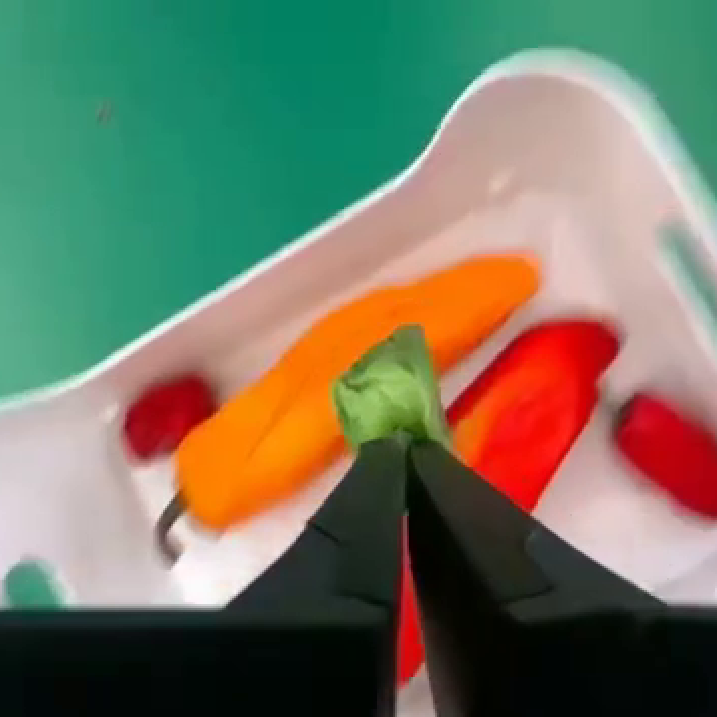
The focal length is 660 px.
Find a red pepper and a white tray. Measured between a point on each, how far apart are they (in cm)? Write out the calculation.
Red pepper: pixel (669, 446), depth ≈ 17.5 cm
White tray: pixel (29, 444), depth ≈ 19.4 cm
Offset in the image plane ≈ 18.1 cm
Depth offset = 19.4 - 17.5 = 1.9 cm
Total distance = √(offset in the image plane² + depth offset²) = √(18.1² + 1.9²) = 18.2 cm
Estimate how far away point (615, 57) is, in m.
0.194
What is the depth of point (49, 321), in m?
0.262
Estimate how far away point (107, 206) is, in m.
0.251
